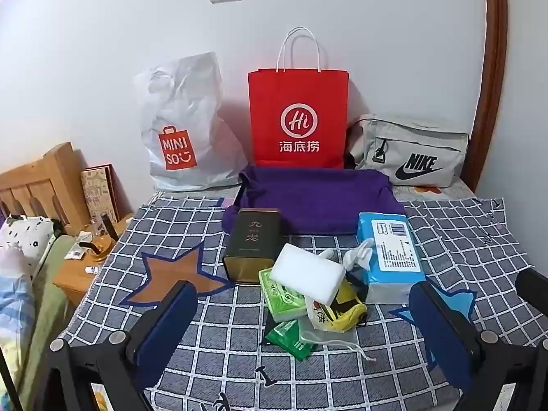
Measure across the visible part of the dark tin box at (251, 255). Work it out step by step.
Real size ≈ 13.1 cm
Opposite edges: (242, 283), (266, 209)
Size in pixels = √((266 - 242)² + (283 - 209)²) = 78 px
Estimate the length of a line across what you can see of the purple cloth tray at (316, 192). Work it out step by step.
Real size ≈ 35.3 cm
Opposite edges: (235, 200), (401, 204)
Size in pixels = √((401 - 235)² + (204 - 200)²) = 166 px
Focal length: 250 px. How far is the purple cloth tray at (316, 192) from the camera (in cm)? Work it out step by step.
Distance from the camera = focal length · real size / size in pixels = 250 · 35.3 / 166 = 53.2 cm
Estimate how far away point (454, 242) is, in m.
0.45
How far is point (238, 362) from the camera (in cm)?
27.2
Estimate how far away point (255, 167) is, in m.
0.62
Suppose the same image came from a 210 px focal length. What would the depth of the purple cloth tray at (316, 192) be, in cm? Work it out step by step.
Distance from the camera = focal length · real size / size in pixels = 210 · 35.3 / 166 = 44.7 cm
